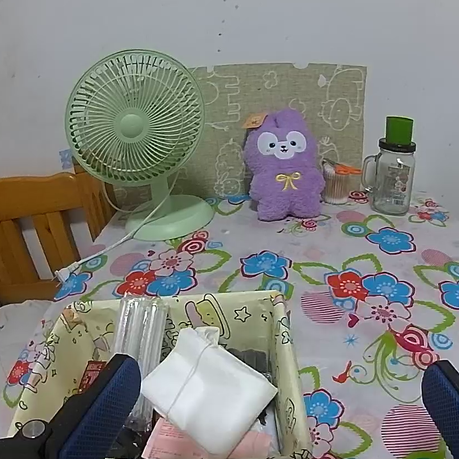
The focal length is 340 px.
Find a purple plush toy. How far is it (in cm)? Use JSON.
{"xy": [280, 149], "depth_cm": 60.4}
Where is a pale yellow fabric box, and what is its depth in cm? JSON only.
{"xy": [252, 319], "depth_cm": 28.8}
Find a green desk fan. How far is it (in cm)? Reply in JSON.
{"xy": [136, 112], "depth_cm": 41.9}
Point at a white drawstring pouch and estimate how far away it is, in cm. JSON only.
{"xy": [203, 389], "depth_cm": 22.9}
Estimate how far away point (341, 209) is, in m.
0.665
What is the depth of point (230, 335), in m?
0.292
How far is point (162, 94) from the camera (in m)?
0.425
